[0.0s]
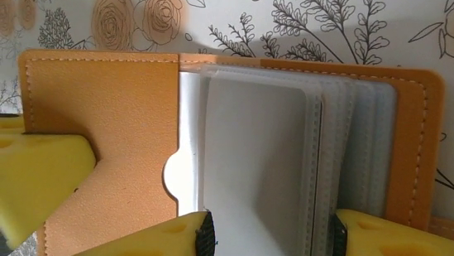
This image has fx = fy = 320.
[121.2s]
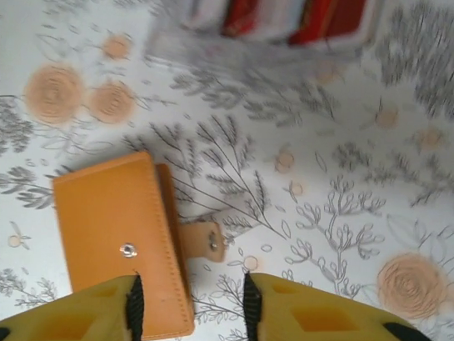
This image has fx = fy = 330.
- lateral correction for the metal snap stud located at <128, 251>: 3.5 cm left.
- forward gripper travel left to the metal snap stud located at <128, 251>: 7.5 cm.
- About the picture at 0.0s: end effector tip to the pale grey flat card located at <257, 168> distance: 1.7 cm.
